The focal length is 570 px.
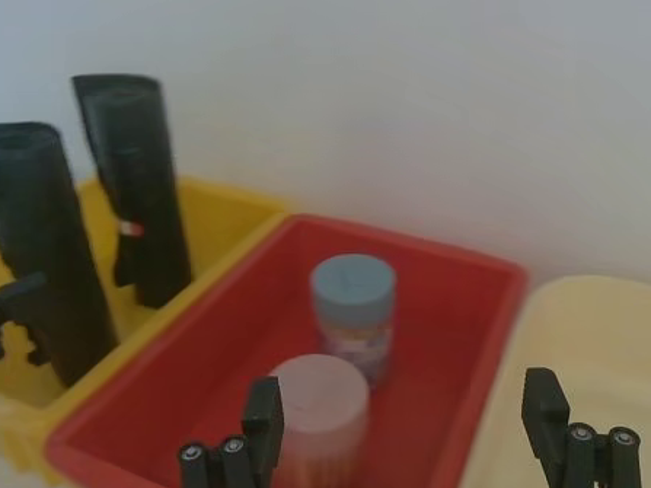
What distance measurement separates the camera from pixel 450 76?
38.8 cm

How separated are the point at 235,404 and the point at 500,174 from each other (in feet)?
0.78

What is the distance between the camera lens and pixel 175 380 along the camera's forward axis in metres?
0.33

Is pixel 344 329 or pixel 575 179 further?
pixel 575 179

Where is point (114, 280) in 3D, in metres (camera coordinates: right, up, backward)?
(-0.158, -0.028, -0.447)

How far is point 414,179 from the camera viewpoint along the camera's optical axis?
43.9cm

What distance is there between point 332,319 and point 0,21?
0.49 meters

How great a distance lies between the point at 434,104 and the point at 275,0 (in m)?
0.14

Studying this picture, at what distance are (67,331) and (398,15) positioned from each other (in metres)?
0.29

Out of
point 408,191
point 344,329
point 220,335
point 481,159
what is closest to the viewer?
point 344,329

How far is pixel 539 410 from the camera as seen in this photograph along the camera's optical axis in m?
0.15

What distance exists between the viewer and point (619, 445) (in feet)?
0.45

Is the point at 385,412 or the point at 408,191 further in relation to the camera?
the point at 408,191

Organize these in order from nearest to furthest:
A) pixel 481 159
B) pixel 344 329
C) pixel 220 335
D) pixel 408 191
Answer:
pixel 344 329
pixel 220 335
pixel 481 159
pixel 408 191

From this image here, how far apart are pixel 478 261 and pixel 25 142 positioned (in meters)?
0.27

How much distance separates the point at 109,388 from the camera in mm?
291

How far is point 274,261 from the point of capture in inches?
15.95

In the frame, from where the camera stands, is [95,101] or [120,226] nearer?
[95,101]

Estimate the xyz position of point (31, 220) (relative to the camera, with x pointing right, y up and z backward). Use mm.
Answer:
(-151, 11, -310)

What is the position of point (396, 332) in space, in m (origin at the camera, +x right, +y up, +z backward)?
(0.053, -0.065, -0.415)

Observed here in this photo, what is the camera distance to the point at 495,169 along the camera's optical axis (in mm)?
400

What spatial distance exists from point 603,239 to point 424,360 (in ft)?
0.49

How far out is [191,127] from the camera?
54.1 cm
